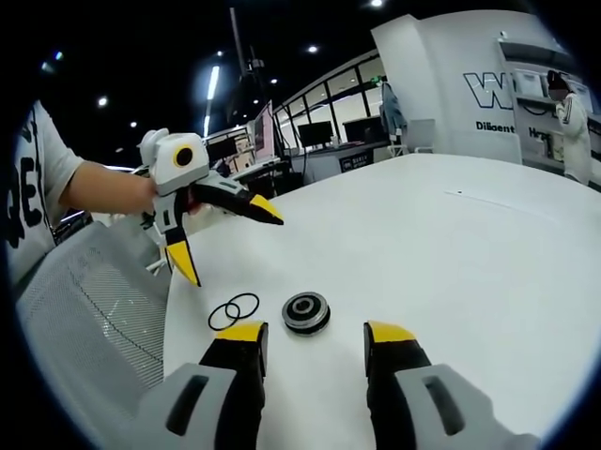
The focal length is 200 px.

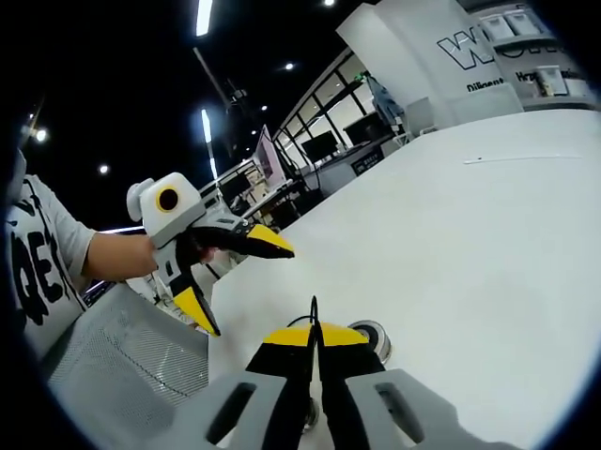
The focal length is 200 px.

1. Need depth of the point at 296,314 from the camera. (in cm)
22.2
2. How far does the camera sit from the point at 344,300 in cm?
20.1
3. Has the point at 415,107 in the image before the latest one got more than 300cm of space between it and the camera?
no
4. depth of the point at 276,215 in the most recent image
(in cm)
319.3
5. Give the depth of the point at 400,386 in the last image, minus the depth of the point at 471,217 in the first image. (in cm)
-20.5
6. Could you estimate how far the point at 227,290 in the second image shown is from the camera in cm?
43.0
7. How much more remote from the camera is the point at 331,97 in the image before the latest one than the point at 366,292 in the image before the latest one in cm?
328.0
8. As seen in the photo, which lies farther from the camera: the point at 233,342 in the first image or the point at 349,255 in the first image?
point at 349,255 in the first image
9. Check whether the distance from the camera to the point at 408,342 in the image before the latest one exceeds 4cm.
yes
